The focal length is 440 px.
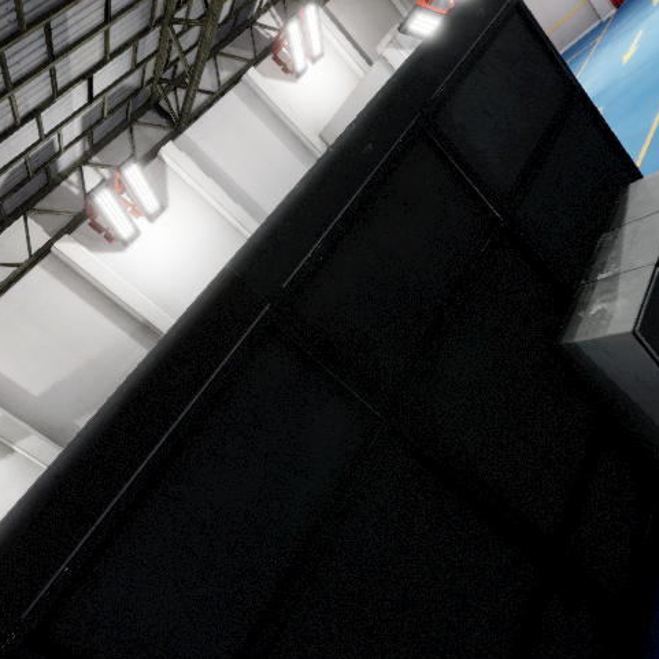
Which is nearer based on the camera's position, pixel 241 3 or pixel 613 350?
pixel 613 350

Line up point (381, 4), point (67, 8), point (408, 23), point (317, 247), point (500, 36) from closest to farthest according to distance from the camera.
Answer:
point (317, 247)
point (500, 36)
point (67, 8)
point (408, 23)
point (381, 4)

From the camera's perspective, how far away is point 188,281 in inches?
482

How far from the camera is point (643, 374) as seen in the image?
341 cm

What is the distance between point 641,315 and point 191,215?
11.7m

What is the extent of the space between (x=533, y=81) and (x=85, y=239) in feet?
34.8

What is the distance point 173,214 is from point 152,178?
1.08 m

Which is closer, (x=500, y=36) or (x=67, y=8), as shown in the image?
(x=500, y=36)

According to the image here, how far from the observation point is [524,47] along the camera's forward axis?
4.37m

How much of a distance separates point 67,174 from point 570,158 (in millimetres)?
11508

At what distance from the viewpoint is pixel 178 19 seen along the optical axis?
10.3 m

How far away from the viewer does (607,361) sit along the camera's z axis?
11.4 feet

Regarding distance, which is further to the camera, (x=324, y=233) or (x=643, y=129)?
(x=643, y=129)

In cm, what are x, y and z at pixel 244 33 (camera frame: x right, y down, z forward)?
(-279, -935, 1489)

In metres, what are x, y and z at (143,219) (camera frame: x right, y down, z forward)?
(-5.10, -2.90, 12.01)

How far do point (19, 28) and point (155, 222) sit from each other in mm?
5459

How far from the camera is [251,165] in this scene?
14.0 metres

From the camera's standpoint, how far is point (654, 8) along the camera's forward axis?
1531 cm

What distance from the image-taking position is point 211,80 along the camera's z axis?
14.0m

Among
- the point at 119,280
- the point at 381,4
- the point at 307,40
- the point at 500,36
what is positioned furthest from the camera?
the point at 381,4

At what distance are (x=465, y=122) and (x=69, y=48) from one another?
8.09m

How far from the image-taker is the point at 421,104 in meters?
3.48

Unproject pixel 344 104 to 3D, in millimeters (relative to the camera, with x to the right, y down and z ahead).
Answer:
(386, -6633, 13878)
